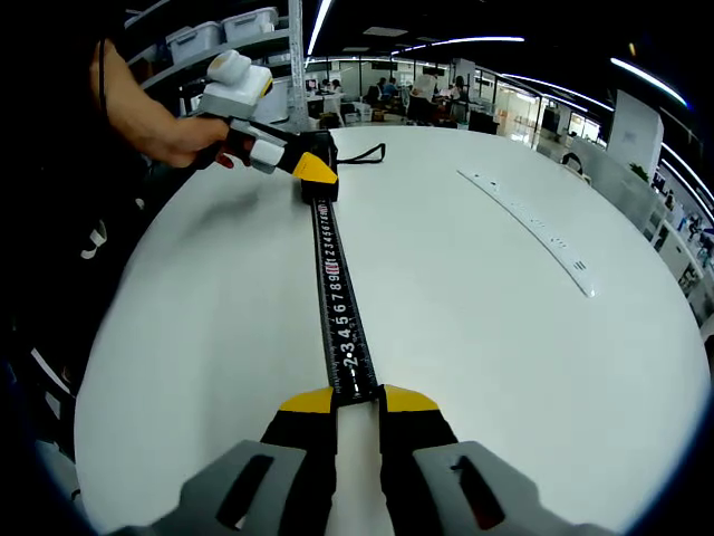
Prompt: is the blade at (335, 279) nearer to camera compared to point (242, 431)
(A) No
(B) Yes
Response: A

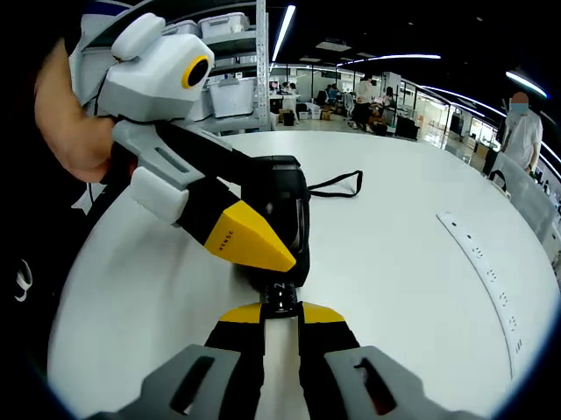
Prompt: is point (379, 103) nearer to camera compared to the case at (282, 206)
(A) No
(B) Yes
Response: A

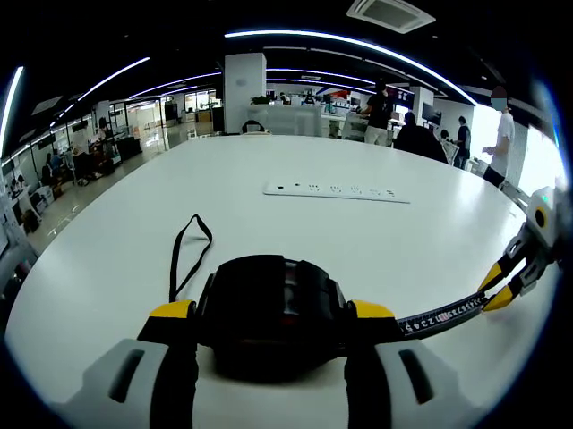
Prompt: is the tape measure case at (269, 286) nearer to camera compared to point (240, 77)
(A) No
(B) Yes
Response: B

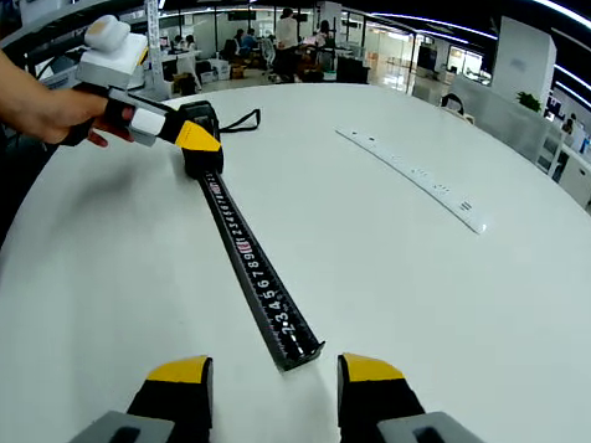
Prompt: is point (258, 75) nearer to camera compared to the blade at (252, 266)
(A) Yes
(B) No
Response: B

